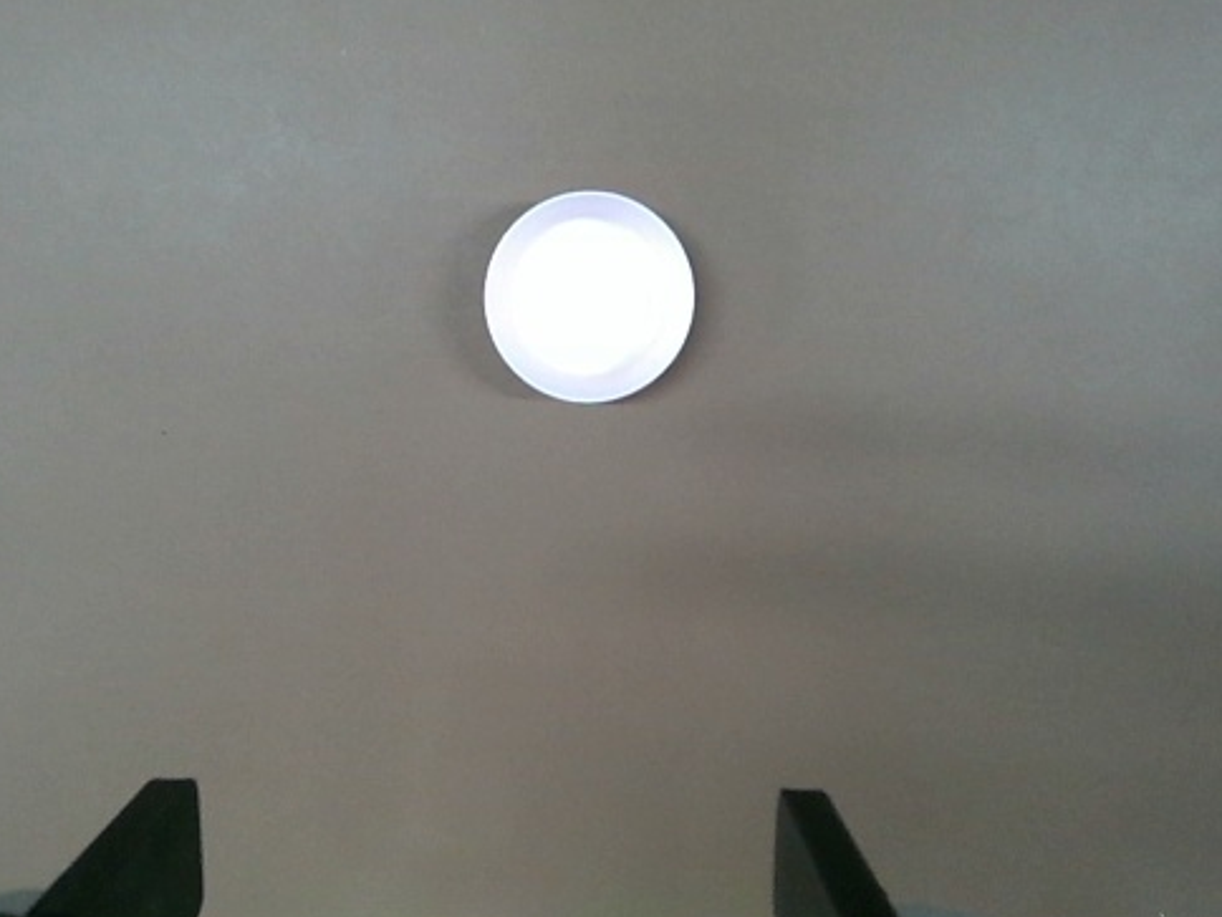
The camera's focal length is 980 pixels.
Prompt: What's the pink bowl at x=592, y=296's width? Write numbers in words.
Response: Five inches

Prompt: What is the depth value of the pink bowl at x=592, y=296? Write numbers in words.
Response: Twenty-three inches

